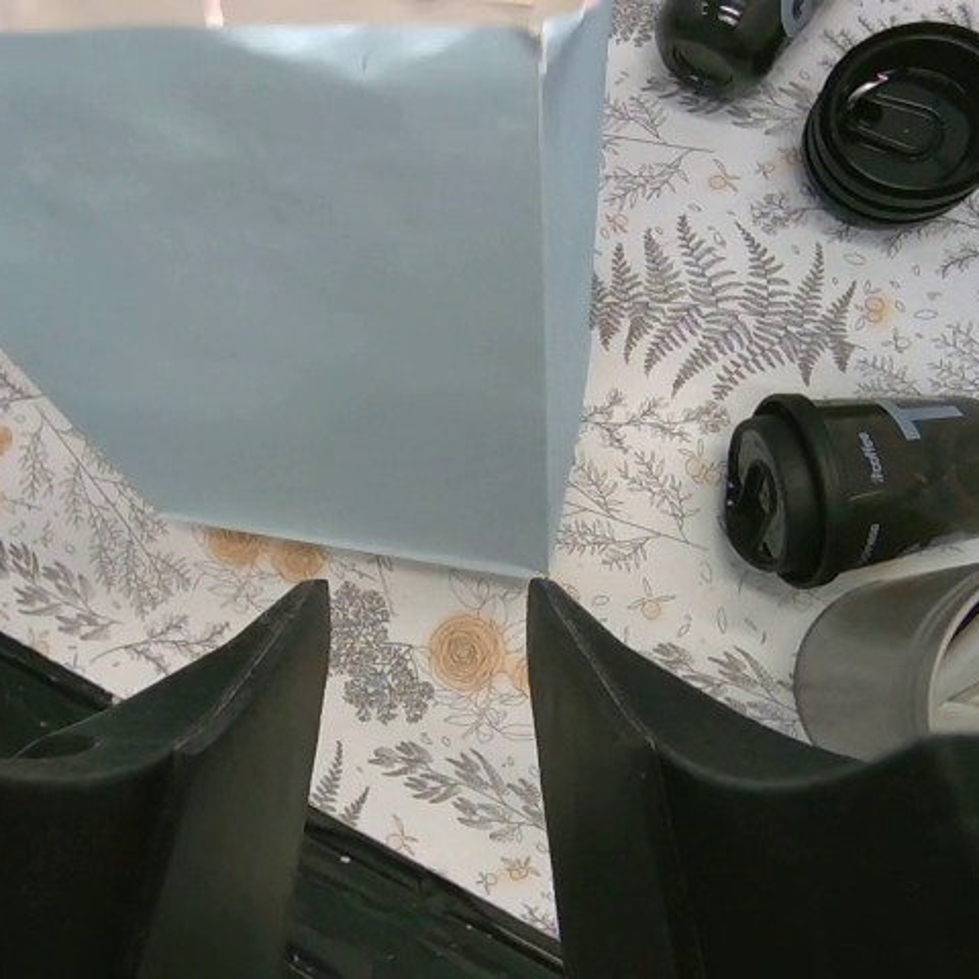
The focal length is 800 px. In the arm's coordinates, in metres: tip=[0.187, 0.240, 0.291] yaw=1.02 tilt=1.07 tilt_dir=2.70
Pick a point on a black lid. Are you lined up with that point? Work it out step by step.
Black lid: at (918, 113)
Where the gripper would land if lowered straight down: (541, 634)
Error right in the image ~ 0.195 m
Error up in the image ~ 0.251 m
Image right, in the arm's axes = (cos(yaw), sin(yaw)) = (cos(1.02), sin(1.02)) = (0.523, 0.852)
Image up, in the arm's axes = (-sin(yaw), cos(yaw)) = (-0.852, 0.523)
Move = error right * image right + error up * image up = 0.195 * (0.523, 0.852) + 0.251 * (-0.852, 0.523) = (-0.112, 0.297) m
Target = tip + move = (0.187, 0.240) + (-0.112, 0.297) = (0.075, 0.537) m
Distance to move = sqrt((-0.112)**2 + 0.297**2) = 0.317 m
Lined up (within 0.02 m)? 0.317 >= 0.02, so no
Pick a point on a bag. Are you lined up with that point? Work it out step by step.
Bag: at (280, 245)
Where the gripper would land if lowered straight down: (541, 634)
Error right in the image ~ -0.049 m
Error up in the image ~ 0.098 m
Image right, in the arm's axes = (cos(yaw), sin(yaw)) = (cos(1.02), sin(1.02)) = (0.523, 0.852)
Image up, in the arm's axes = (-sin(yaw), cos(yaw)) = (-0.852, 0.523)
Move = error right * image right + error up * image up = -0.049 * (0.523, 0.852) + 0.098 * (-0.852, 0.523) = (-0.109, 0.010) m
Target = tip + move = (0.187, 0.240) + (-0.109, 0.010) = (0.078, 0.250) m
Distance to move = sqrt((-0.109)**2 + 0.010**2) = 0.109 m
Lined up (within 0.02 m)? 0.109 >= 0.02, so no
